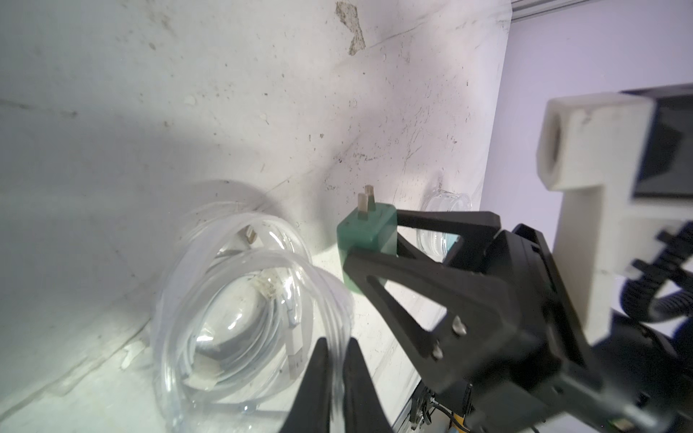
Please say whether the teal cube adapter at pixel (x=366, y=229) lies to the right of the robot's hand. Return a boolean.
true
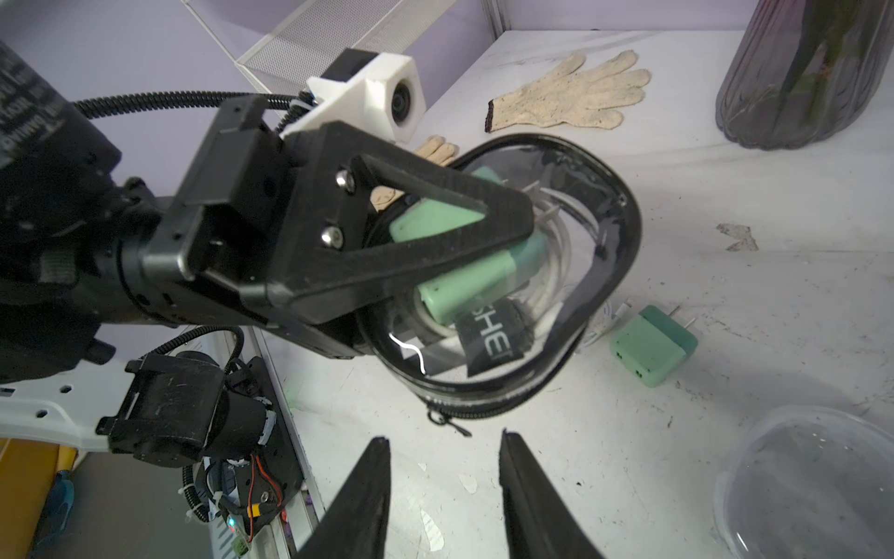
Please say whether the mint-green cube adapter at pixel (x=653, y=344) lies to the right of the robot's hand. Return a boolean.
true
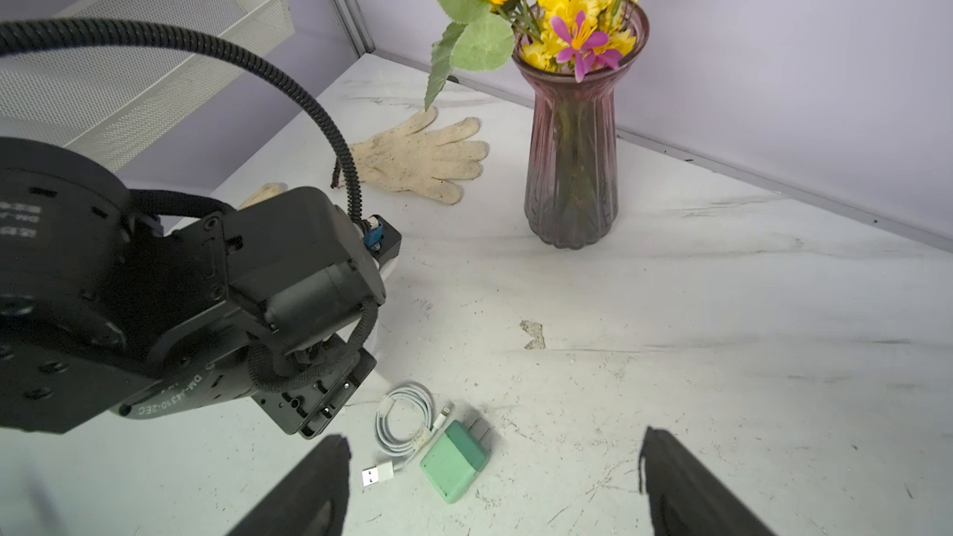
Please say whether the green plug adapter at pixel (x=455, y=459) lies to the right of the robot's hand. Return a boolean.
false
